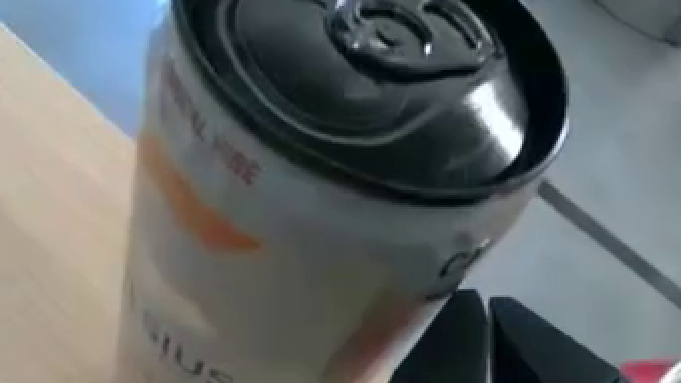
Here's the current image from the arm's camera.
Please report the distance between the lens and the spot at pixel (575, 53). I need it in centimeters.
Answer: That's 229.3 cm.
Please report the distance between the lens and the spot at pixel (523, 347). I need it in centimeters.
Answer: That's 7.8 cm.
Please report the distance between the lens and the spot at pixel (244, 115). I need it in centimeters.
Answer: That's 7.7 cm.
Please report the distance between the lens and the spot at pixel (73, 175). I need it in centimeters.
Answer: That's 24.2 cm.
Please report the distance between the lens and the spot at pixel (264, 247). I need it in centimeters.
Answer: That's 8.7 cm.
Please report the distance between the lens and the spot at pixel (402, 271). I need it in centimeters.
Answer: That's 8.6 cm.
